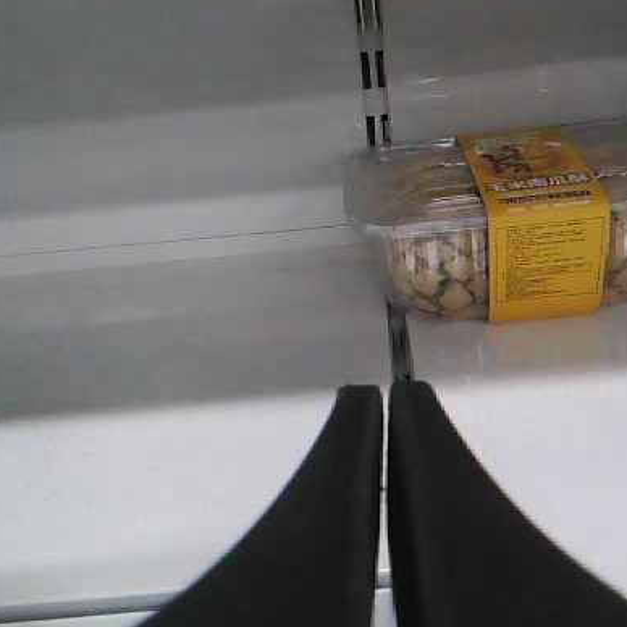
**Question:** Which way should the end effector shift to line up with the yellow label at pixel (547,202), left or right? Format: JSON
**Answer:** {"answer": "right"}

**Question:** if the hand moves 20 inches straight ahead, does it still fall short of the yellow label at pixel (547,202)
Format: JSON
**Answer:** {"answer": false}

